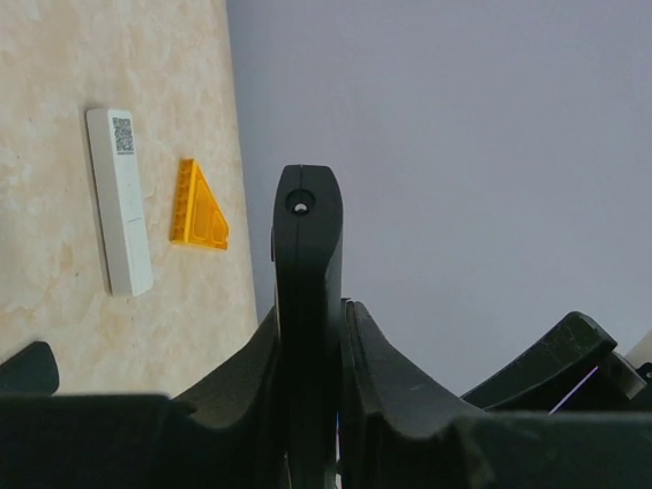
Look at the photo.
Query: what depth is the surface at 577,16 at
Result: 0.696 meters
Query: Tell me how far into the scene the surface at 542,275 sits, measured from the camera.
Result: 0.782 meters
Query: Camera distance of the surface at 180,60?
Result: 0.555 meters
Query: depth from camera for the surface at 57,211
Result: 0.343 meters
